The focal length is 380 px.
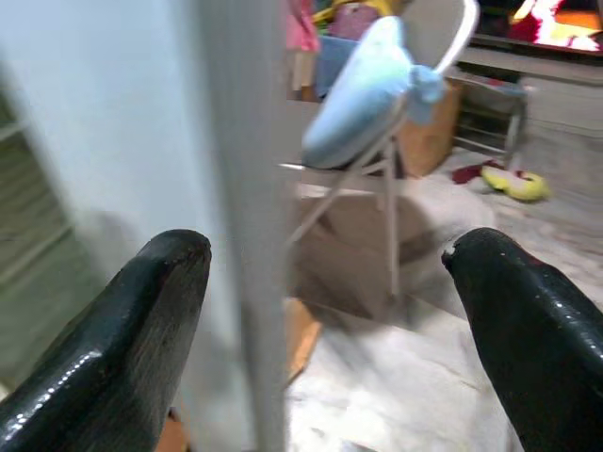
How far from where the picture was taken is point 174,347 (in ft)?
0.28

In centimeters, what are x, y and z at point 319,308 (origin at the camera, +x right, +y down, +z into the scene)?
(4.7, 22.5, 102.2)

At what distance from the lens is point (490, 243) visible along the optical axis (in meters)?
0.09

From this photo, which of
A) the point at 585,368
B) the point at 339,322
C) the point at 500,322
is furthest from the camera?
the point at 339,322

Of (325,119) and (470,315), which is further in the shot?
(325,119)

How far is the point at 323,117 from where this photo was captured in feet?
2.68

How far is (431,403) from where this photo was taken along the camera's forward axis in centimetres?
85.2

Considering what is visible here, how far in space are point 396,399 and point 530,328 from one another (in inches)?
34.94

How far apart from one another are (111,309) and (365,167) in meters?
0.78

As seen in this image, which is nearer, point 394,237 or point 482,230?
point 482,230

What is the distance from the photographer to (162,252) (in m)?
0.08

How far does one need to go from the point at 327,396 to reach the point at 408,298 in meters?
0.36

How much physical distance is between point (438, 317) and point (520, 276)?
1.02 m

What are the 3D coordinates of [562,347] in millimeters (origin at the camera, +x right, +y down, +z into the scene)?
(43, 20, 62)

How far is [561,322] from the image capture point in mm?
63

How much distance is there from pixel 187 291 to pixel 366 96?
2.184 feet

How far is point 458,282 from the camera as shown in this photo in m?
0.10

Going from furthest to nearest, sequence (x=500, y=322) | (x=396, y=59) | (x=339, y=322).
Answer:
(x=339, y=322), (x=396, y=59), (x=500, y=322)

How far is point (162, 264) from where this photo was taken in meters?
0.08

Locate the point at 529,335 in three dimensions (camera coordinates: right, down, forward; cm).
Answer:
(4.2, 2.1, 7.0)

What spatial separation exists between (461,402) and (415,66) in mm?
730

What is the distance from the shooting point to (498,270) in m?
0.08

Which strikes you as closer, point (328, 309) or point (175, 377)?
point (175, 377)
